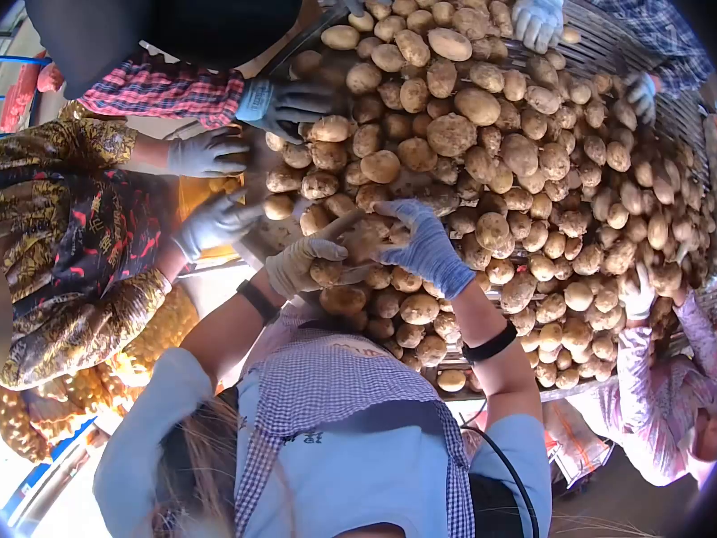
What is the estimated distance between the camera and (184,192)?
1.827 feet

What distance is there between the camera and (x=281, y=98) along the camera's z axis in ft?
1.193

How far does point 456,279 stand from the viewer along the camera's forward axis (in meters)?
0.330

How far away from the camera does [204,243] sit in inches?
18.26

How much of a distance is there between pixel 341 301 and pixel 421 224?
0.641ft

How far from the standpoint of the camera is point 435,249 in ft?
1.112

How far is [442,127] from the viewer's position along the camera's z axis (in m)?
0.358

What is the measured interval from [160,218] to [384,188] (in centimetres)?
62.3

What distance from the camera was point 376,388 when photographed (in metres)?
0.224

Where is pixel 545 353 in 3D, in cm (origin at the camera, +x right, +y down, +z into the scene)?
(41.3, 18.4, 48.2)

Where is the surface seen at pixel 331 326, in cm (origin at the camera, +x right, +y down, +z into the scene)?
(-4.9, 10.8, 50.6)

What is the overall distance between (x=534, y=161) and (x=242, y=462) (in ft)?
1.726

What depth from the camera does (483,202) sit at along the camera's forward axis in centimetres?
43.9

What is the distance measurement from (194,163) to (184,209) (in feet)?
0.615

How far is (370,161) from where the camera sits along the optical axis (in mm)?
408

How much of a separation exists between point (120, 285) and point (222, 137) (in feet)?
1.158

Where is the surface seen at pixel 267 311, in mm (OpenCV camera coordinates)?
(-128, 61, 373)

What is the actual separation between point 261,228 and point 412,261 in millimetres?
351
